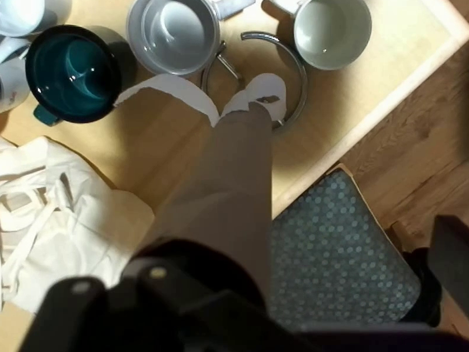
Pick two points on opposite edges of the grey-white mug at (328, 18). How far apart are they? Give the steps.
Physical span ≈ 7.9 cm
Edge pixels: (294, 37), (363, 0)
Apparent span = √((363 - 294)² + (37 - 0)²) = 78 px
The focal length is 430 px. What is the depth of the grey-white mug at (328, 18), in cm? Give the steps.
Distance from the camera = focal length · physical span / apparent span = 430 · 7.9 / 78 = 43.6 cm
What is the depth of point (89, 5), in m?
0.510
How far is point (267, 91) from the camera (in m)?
0.507
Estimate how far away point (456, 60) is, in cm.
124.0
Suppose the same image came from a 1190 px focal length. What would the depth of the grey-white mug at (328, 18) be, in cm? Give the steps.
Distance from the camera = focal length · physical span / apparent span = 1190 · 7.9 / 78 = 120.5 cm
